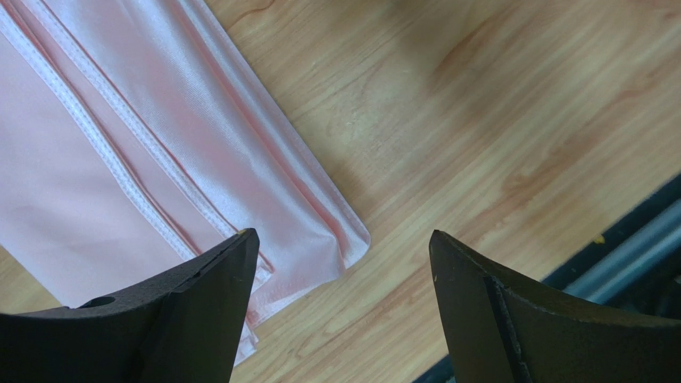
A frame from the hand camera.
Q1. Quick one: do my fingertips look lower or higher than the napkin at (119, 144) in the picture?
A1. lower

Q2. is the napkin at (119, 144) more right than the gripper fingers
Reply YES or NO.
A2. NO

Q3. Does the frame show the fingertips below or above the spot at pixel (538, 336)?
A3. above

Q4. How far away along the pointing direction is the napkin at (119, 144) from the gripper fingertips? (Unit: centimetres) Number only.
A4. 6.1

